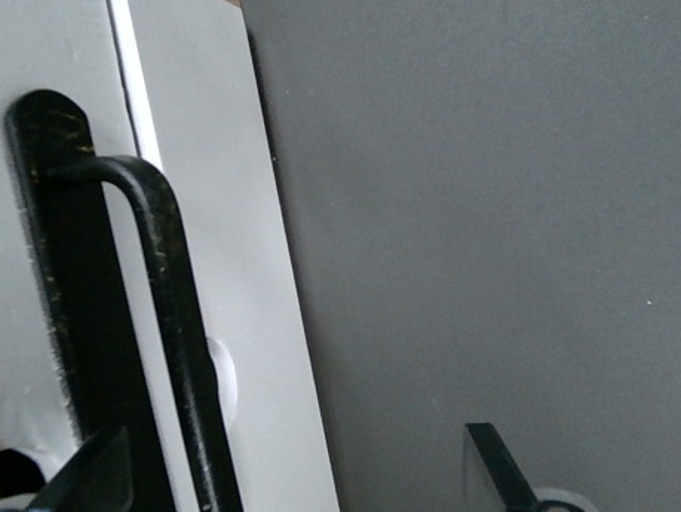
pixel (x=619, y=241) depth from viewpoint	10.6 inches.
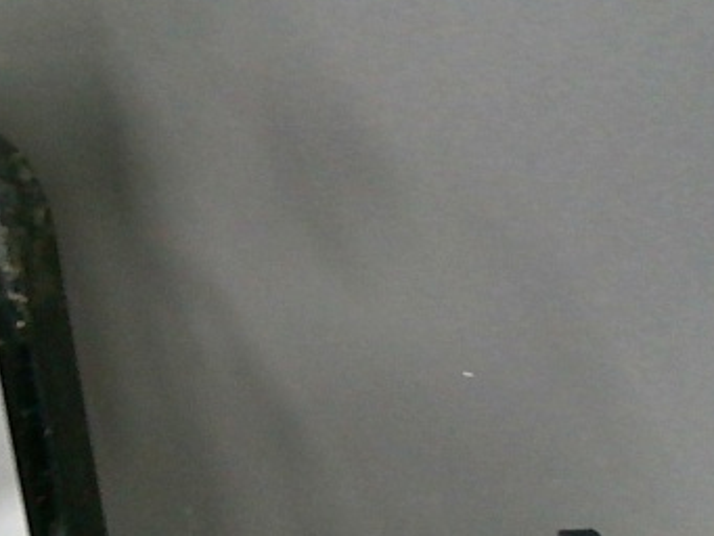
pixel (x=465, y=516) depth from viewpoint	11.1 inches.
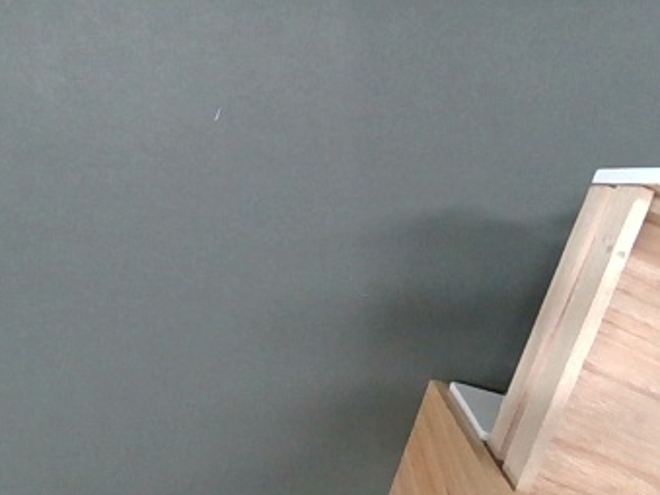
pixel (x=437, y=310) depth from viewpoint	22.6 inches.
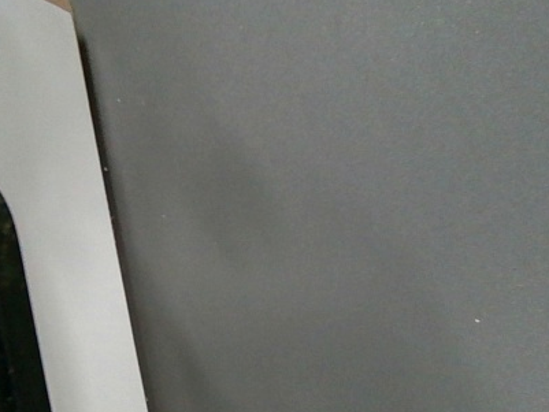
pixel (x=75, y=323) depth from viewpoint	8.8 inches.
